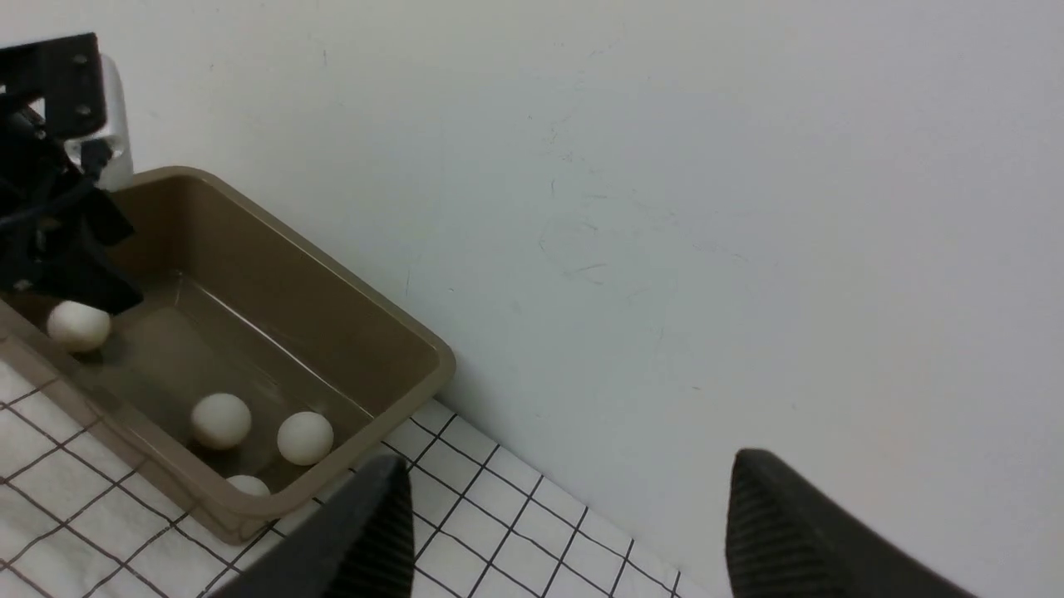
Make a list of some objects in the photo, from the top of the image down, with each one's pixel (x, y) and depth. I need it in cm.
brown plastic bin: [237, 301], 67.1 cm
white ball: [220, 421], 54.2 cm
white ball: [304, 438], 55.1 cm
white ball: [249, 485], 50.7 cm

